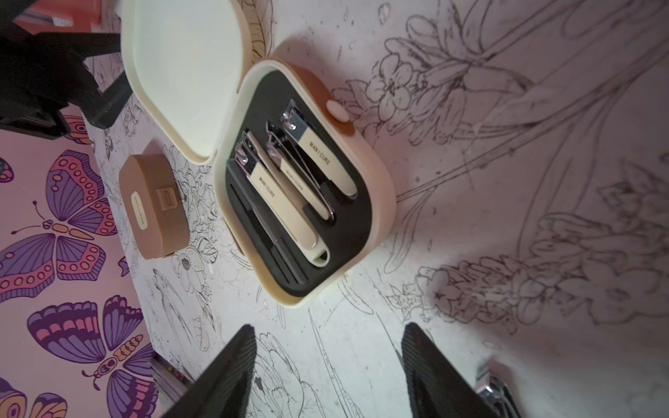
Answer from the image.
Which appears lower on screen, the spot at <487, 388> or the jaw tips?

the spot at <487, 388>

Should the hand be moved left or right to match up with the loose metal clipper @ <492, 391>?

right

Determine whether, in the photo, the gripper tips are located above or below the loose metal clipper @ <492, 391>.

above

